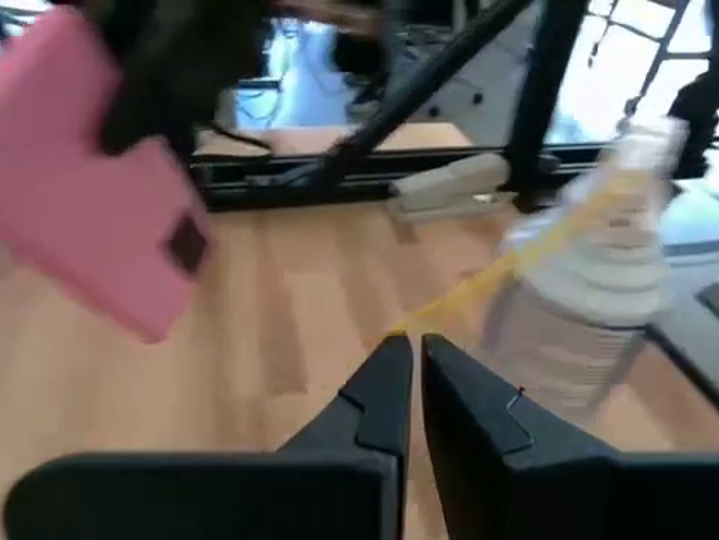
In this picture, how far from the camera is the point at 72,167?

7in.

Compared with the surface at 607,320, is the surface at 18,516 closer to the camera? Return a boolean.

True

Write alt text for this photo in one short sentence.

Blurry close-up of a black gripper above a wooden table with pink and white objects nearby.

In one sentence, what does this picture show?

A black gripper reaches over a wooden tabletop, with a blurry pink object on the left, a whitish bottle-like object on the right and a dark frame behind.

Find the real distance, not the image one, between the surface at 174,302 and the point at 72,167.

4in.

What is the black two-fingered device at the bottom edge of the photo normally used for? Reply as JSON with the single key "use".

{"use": "gripping and holding objects"}

